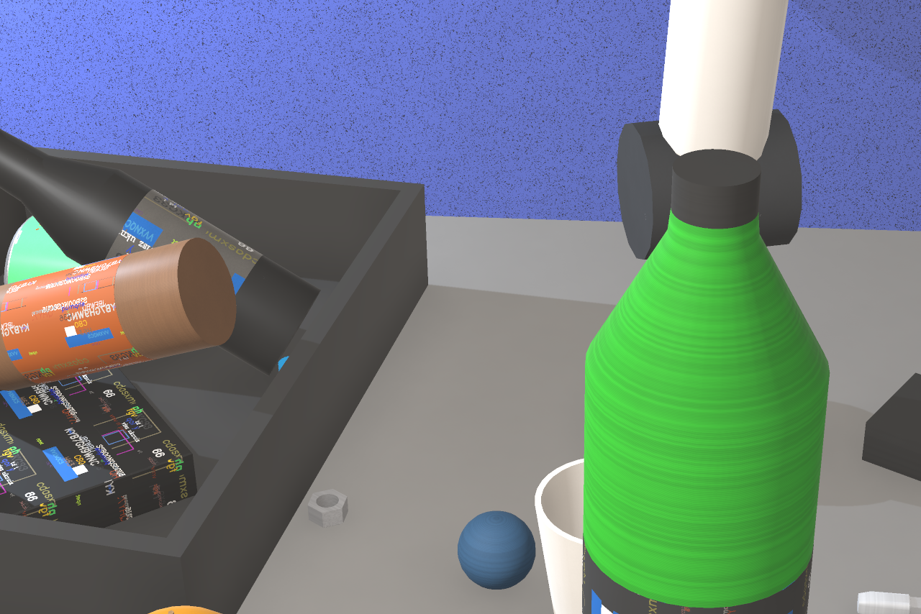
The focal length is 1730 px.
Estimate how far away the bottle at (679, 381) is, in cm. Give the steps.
Real size ≈ 8.6 cm
Endpoints: (585, 380), (828, 383)
Size in pixels = sqrt((828 - 585)^2 + (383 - 380)^2) = 243 px
Distance from the camera = focal length * real size / size in pixels = 1730 * 8.6 / 243 = 61.2 cm
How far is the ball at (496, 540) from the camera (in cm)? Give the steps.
Real size ≈ 3.9 cm
Endpoints: (496, 511), (496, 589)
Size in pixels = 589 - 511 = 78 px
Distance from the camera = focal length * real size / size in pixels = 1730 * 3.9 / 78 = 86.5 cm
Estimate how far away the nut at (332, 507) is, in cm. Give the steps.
Real size ≈ 2.2 cm
Endpoints: (307, 510), (348, 506)
Size in pixels = sqrt((348 - 307)^2 + (510 - 506)^2) = 41 px
Distance from the camera = focal length * real size / size in pixels = 1730 * 2.2 / 41 = 92.8 cm
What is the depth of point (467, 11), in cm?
150.6
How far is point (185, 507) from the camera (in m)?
0.95
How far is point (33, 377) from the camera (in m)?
0.97
